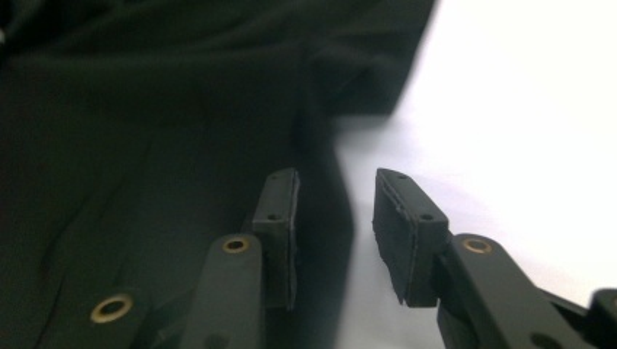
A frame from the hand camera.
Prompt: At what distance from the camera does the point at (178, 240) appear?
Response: Roughly 11.1 cm

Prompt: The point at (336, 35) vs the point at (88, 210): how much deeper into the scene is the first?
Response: Roughly 3.2 cm

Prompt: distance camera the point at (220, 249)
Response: Roughly 6.7 cm

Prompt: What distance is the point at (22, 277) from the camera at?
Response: Roughly 10.5 cm

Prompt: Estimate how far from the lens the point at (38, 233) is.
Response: Roughly 11.4 cm

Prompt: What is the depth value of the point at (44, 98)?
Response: Roughly 15.7 cm

